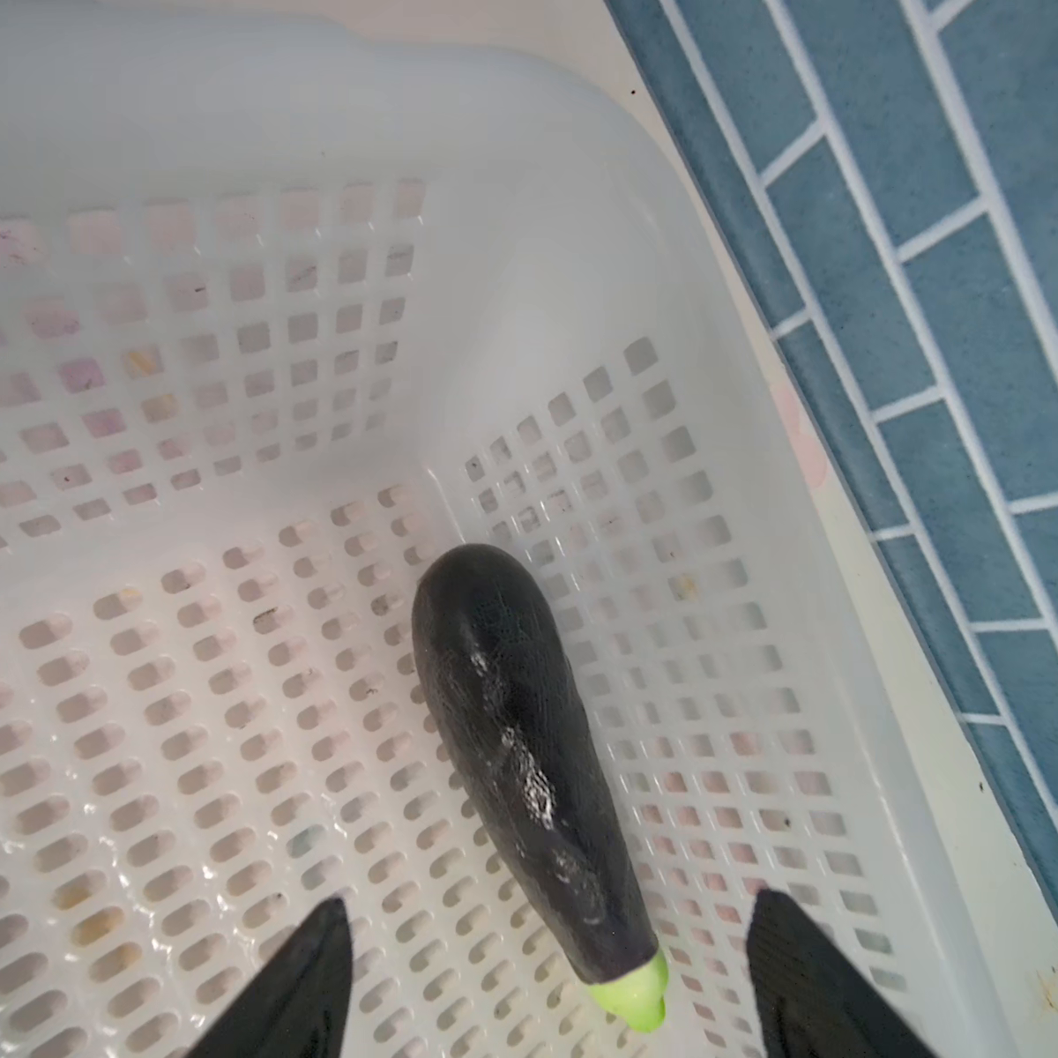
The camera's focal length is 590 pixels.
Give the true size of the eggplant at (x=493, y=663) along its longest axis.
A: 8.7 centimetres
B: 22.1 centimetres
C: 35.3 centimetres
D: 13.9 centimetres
D
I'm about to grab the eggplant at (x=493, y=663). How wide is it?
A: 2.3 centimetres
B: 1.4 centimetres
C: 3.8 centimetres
C
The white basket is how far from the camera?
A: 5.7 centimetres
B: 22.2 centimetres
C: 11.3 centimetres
C
